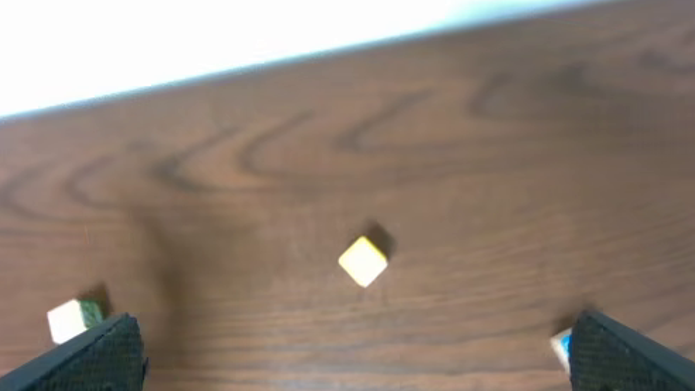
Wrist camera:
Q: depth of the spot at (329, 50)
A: roughly 49.8cm
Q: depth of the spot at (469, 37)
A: roughly 47.4cm
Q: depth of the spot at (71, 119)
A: roughly 53.3cm
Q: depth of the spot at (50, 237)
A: roughly 49.4cm
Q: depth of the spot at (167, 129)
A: roughly 50.6cm
